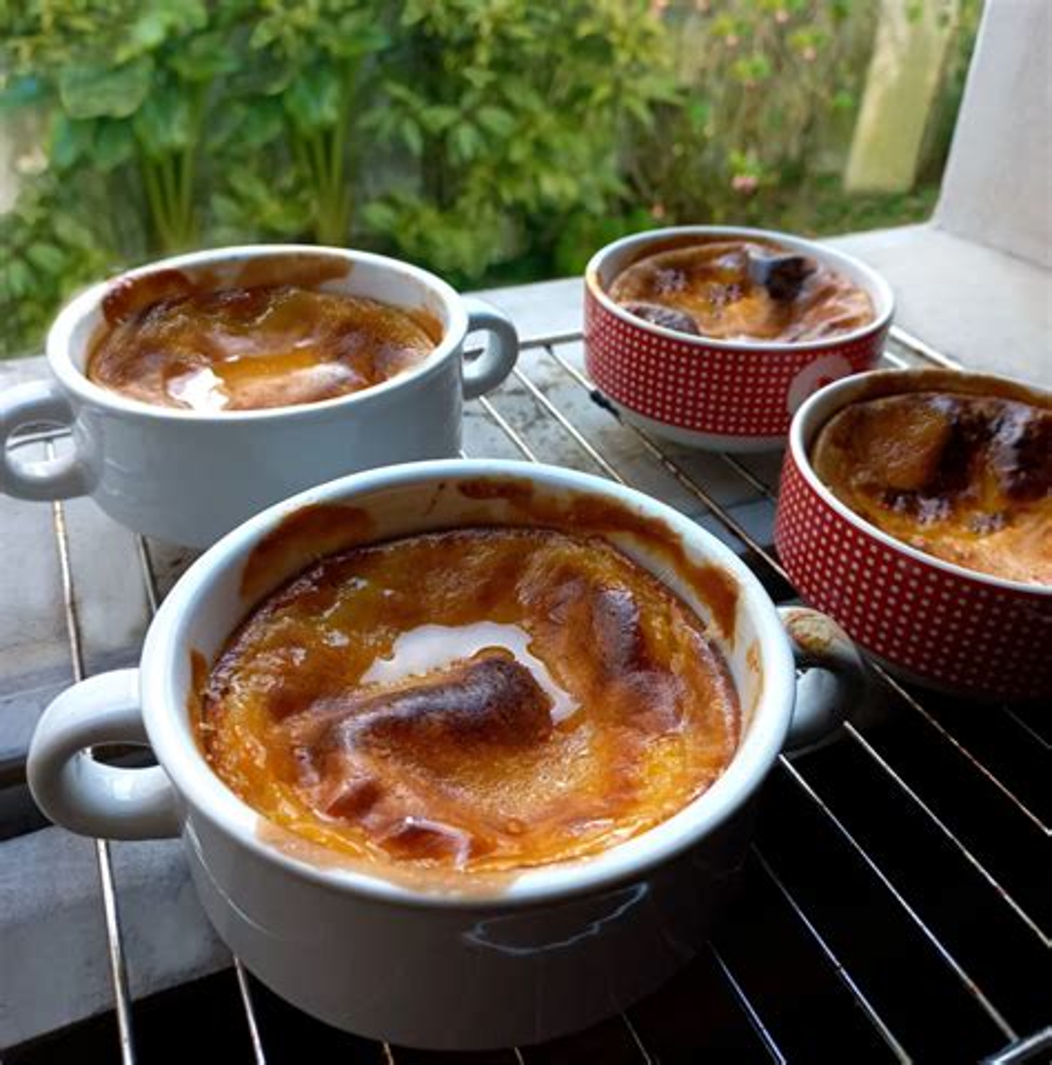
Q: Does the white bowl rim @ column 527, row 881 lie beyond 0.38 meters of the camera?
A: No.
